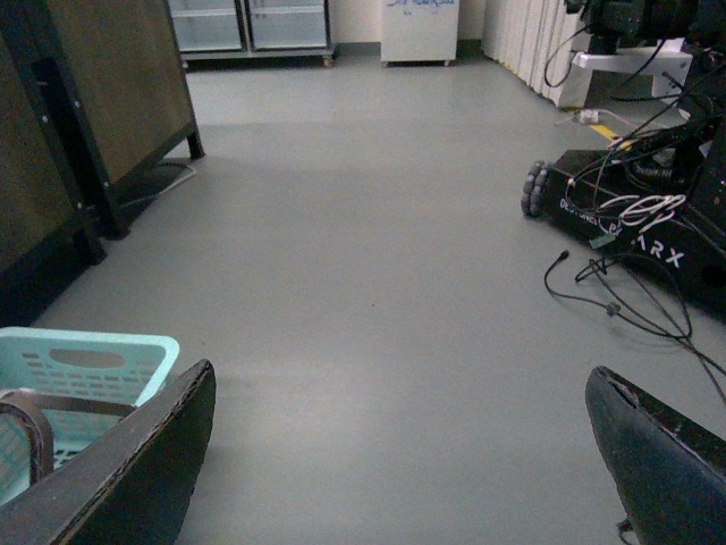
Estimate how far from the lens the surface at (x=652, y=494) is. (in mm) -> The camera is 80 millimetres from the surface at (x=652, y=494).
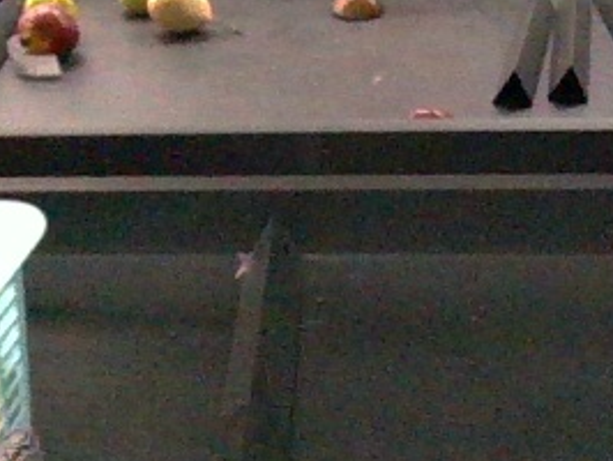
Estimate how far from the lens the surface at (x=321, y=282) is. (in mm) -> The camera is 820 millimetres from the surface at (x=321, y=282).
